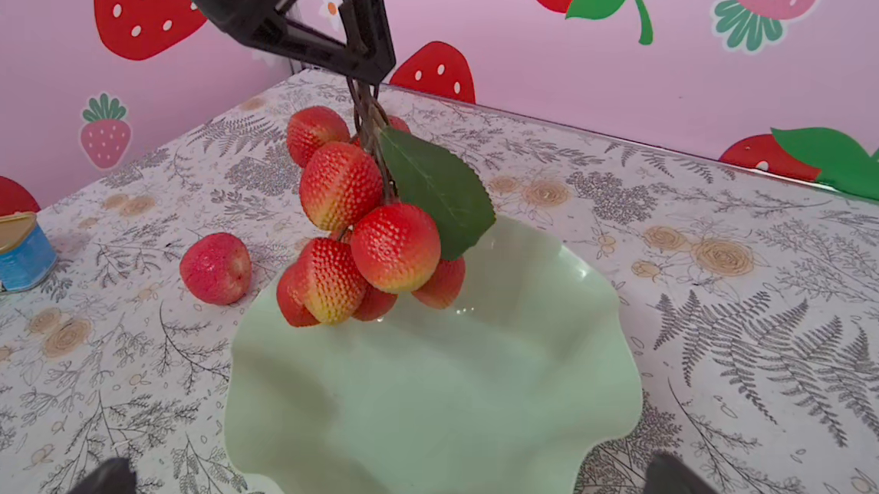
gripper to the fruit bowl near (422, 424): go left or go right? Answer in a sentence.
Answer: Relative to my fingers, the fruit bowl is on my right.
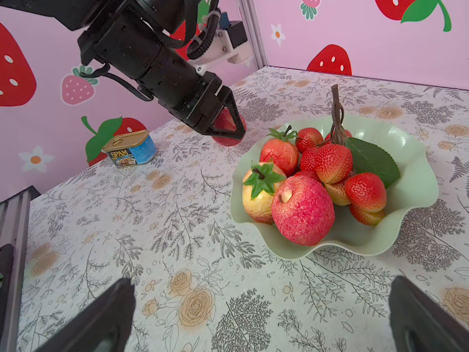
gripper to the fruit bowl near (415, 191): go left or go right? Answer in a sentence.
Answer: Relative to my fingers, the fruit bowl is on my right.
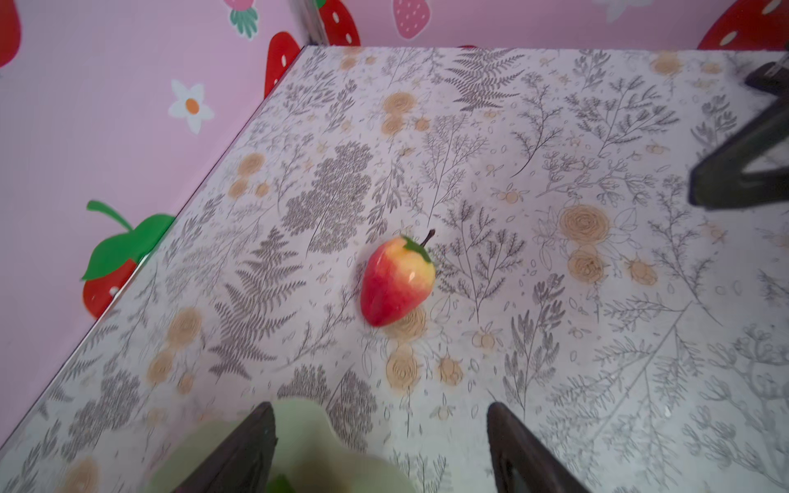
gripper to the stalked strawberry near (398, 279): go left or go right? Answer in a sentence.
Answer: Relative to my fingers, the stalked strawberry near (398, 279) is on my right.
